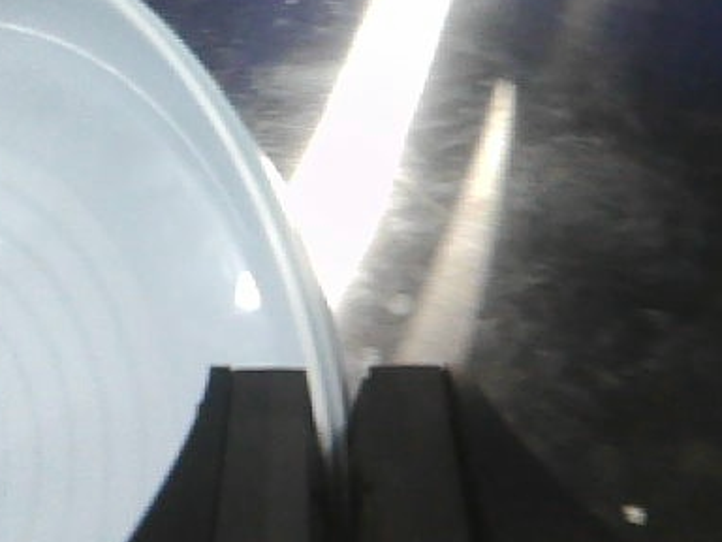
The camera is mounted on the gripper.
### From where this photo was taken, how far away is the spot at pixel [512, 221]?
383 millimeters

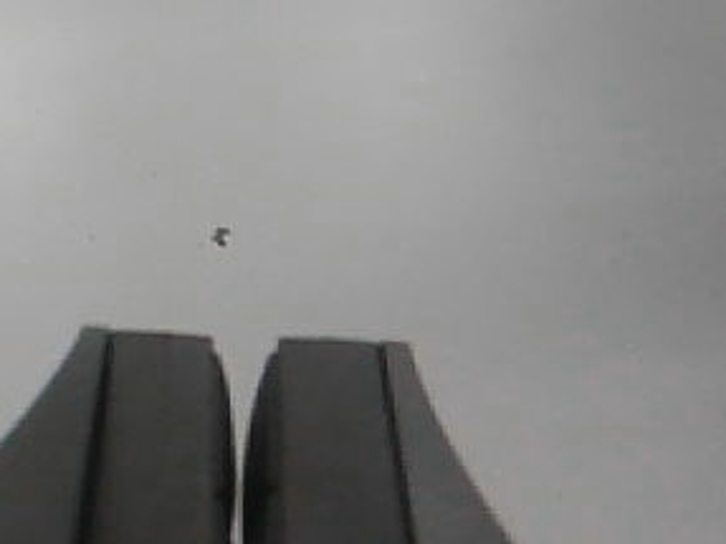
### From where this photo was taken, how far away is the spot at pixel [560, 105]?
1488 millimeters

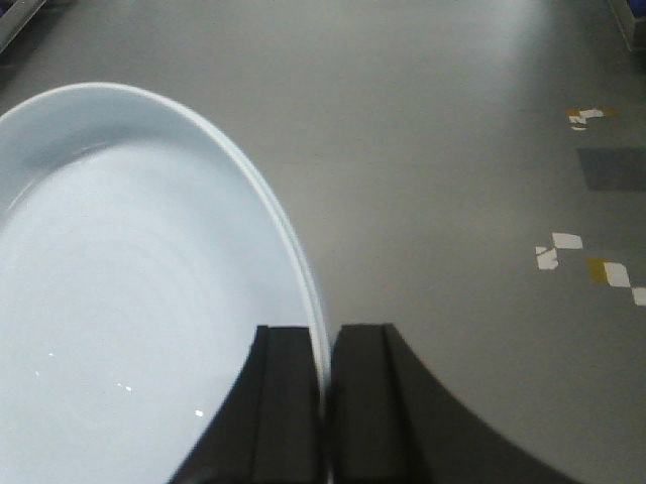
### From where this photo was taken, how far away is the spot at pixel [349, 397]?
93 millimeters

